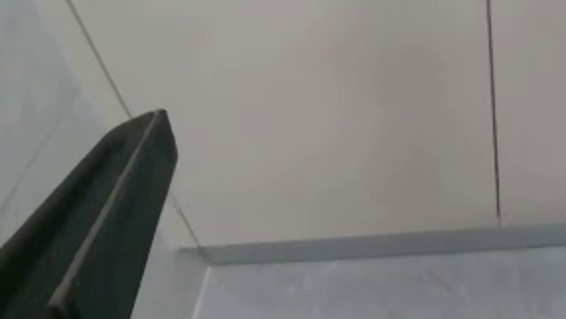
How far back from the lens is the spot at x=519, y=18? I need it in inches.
roughly 22.9in
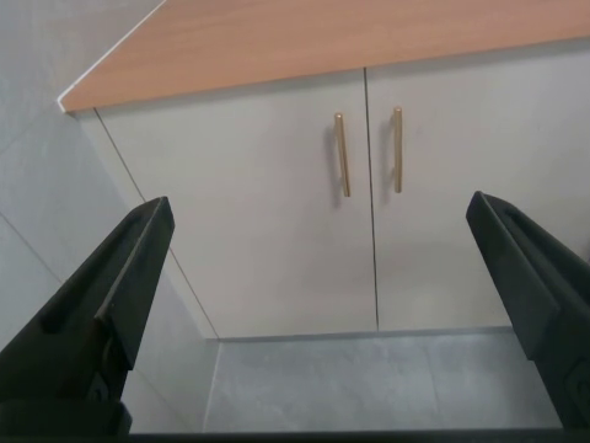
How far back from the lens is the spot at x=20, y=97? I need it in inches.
roughly 19.7in
